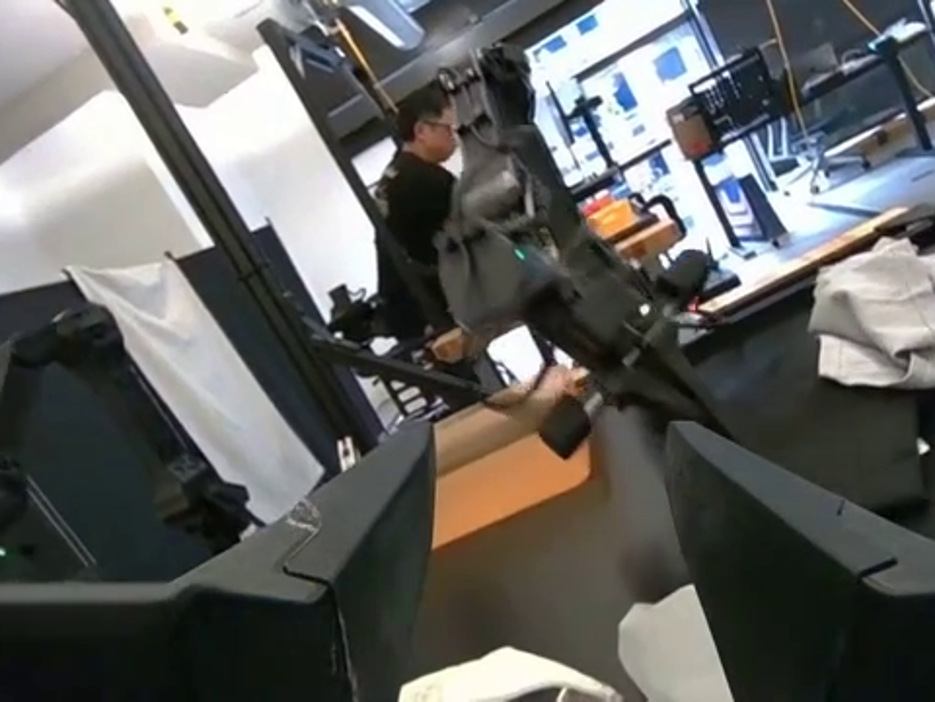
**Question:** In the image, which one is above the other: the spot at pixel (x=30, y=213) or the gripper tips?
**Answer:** In the image, the spot at pixel (x=30, y=213) is above the gripper tips.

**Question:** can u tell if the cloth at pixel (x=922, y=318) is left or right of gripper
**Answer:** The lateral correction needed for the cloth at pixel (x=922, y=318) is to the right.

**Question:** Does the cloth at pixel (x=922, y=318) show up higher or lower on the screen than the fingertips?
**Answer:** The cloth at pixel (x=922, y=318) is higher in the photo.

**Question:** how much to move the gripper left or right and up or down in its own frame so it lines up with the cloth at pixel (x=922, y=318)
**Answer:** To center the cloth at pixel (x=922, y=318) on the tool axis, the gripper moves 282 mm right and 83 mm down.

